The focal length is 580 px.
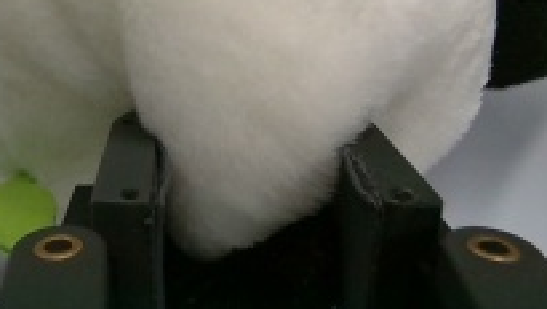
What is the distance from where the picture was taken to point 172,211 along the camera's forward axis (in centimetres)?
9.4

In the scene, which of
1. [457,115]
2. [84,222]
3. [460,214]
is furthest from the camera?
[460,214]

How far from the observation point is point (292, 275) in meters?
0.093

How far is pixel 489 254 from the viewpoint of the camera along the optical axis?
0.075m

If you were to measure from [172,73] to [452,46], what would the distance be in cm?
4.6

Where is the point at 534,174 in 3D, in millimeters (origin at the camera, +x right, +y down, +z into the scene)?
(99, 7, 238)

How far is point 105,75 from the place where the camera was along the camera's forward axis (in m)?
0.092

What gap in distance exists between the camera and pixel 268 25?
8.1 centimetres

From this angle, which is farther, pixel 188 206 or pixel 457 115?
pixel 457 115

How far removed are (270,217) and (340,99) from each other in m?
0.022

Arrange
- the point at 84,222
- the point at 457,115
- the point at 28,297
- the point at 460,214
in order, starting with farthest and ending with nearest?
1. the point at 460,214
2. the point at 457,115
3. the point at 84,222
4. the point at 28,297

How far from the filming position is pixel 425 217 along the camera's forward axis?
0.079m

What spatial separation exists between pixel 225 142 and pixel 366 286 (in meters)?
0.028

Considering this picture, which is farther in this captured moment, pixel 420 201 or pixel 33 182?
pixel 33 182

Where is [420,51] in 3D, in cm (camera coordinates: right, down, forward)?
(2.2, -1.6, 9.3)

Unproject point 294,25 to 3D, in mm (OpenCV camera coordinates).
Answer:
(3, -18, 82)

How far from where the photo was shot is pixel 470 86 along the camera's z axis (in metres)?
0.112

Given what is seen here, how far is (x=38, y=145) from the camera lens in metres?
0.108

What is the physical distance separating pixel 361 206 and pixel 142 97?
0.037 meters

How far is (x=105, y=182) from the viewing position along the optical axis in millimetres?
76

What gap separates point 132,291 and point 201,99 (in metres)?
0.029

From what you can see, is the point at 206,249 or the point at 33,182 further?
the point at 33,182

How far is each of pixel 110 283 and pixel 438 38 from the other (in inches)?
2.43
